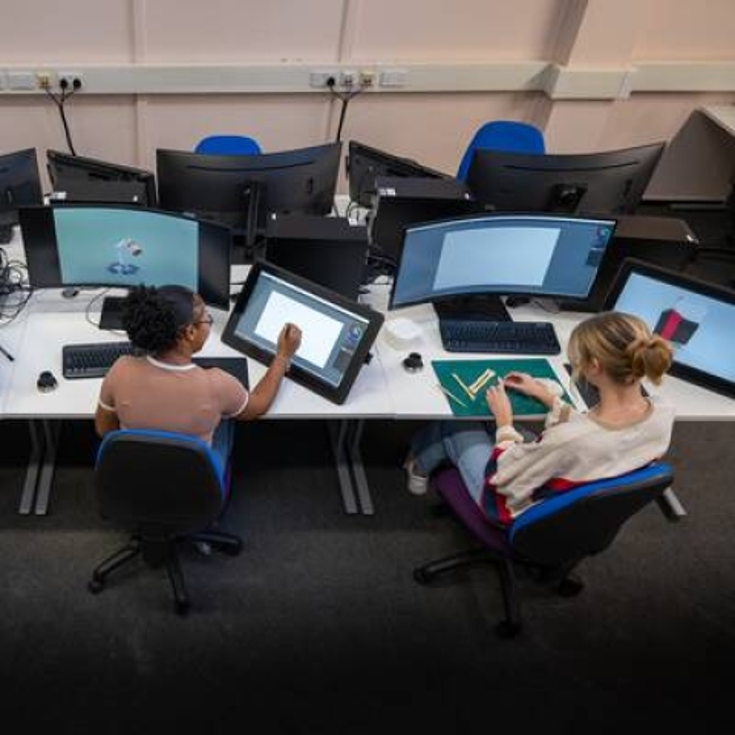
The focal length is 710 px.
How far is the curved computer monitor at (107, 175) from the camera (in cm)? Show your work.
Edges: (47, 172), (156, 196)
Real span: about 37.3 cm
Span in pixels = sqrt((156 - 47)^2 + (196 - 172)^2) = 112 px
Depth = focal length * real span / span in pixels = 710 * 37.3 / 112 = 236.5 cm
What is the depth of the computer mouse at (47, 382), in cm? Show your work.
Edges: (47, 370), (47, 392)
Real span: about 6.3 cm
Span in pixels = 392 - 370 = 22 px
Depth = focal length * real span / span in pixels = 710 * 6.3 / 22 = 203.3 cm
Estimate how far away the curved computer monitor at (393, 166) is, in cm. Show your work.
Edges: (348, 144), (450, 179)
Real span: about 40.3 cm
Span in pixels = sqrt((450 - 348)^2 + (179 - 144)^2) = 108 px
Depth = focal length * real span / span in pixels = 710 * 40.3 / 108 = 264.9 cm
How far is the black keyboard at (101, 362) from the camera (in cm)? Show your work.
Edges: (61, 356), (135, 351)
Real span: about 22.2 cm
Span in pixels = sqrt((135 - 61)^2 + (356 - 351)^2) = 74 px
Depth = focal length * real span / span in pixels = 710 * 22.2 / 74 = 213.0 cm
